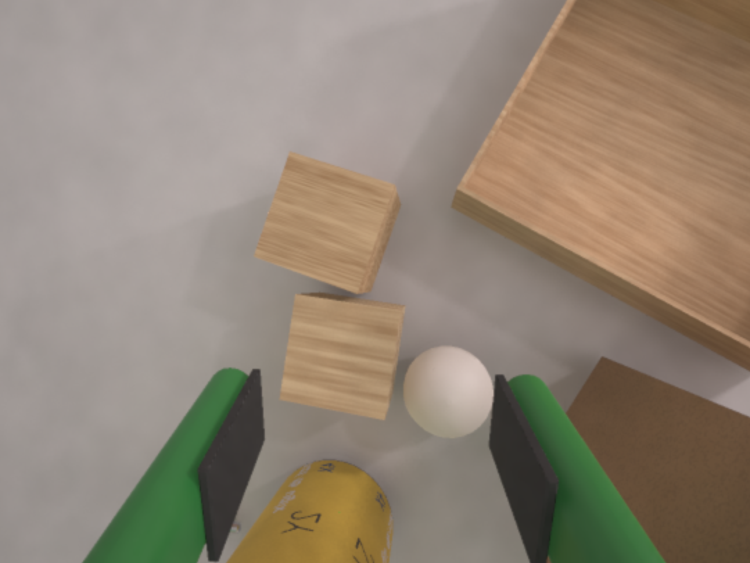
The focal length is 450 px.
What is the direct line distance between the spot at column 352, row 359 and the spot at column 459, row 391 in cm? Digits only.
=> 5
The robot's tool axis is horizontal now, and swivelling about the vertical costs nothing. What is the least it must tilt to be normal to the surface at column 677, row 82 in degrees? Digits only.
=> 90
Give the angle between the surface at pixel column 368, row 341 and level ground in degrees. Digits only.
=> 0
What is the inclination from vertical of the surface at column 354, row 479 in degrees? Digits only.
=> 0
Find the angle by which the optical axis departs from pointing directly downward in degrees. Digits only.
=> 6
